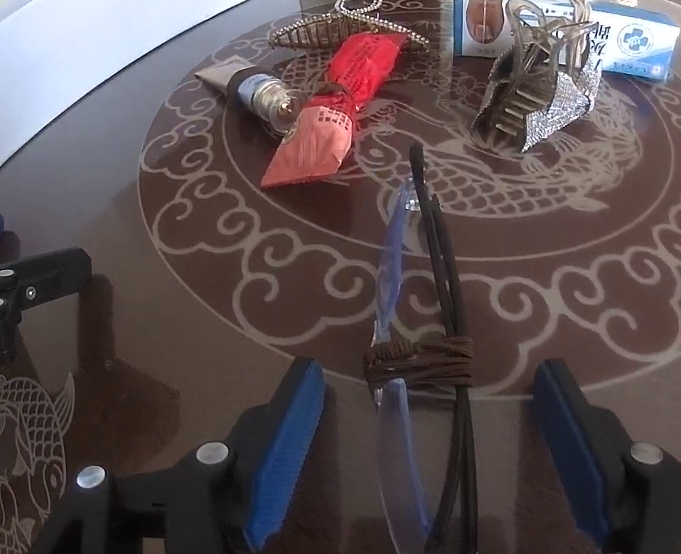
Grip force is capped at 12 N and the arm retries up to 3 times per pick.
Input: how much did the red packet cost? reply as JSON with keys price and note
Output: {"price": null, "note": "can't tell the price from the photo"}
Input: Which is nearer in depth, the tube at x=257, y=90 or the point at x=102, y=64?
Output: The tube at x=257, y=90.
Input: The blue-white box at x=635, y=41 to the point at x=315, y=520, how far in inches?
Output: 10.8 inches.
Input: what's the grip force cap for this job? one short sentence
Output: The grip force is capped at 12 N.
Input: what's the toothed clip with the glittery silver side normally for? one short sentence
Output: It's normally used to hold hair in place.
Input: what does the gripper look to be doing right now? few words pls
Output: Lining up to grasp a tied bundle
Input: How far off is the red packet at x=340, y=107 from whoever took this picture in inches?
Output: 6.4 inches.
